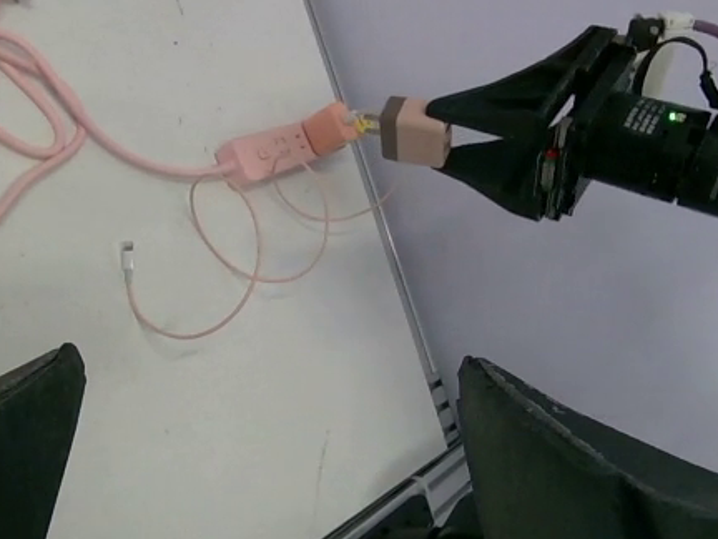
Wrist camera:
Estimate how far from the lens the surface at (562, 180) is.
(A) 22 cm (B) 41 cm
B
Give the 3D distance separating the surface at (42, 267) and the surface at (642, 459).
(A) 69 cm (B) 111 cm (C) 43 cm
C
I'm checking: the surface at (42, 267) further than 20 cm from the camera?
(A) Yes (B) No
A
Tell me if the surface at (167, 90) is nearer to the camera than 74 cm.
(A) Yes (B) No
A
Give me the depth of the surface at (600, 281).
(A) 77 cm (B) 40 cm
A
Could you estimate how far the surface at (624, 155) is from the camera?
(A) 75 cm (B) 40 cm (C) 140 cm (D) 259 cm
B
